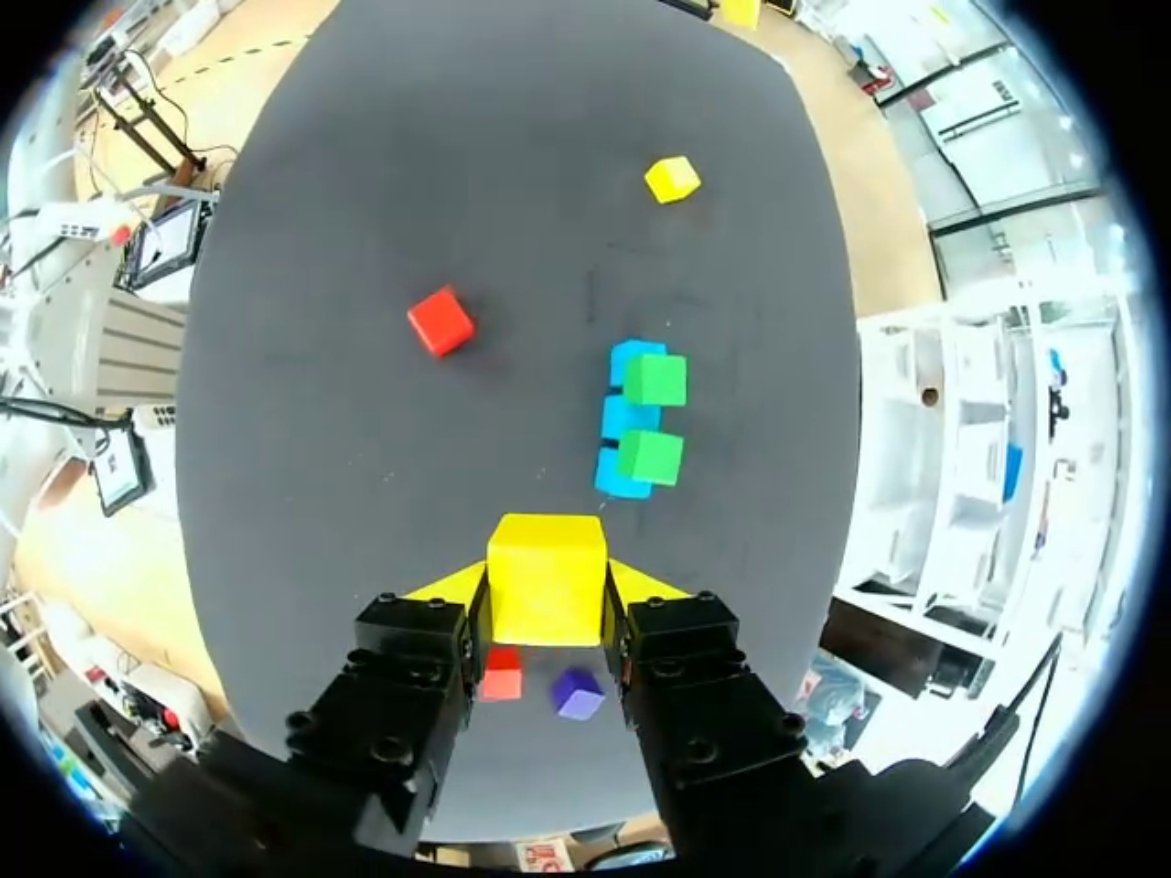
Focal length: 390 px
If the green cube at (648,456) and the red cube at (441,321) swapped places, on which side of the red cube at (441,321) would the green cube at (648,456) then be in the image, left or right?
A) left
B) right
A) left

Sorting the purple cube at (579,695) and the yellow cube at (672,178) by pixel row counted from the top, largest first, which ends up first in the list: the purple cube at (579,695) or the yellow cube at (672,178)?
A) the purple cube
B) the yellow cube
A) the purple cube

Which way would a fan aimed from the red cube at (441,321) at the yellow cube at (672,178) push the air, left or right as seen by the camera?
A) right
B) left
A) right

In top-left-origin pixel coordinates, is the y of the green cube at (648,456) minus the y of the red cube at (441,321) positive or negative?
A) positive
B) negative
A) positive

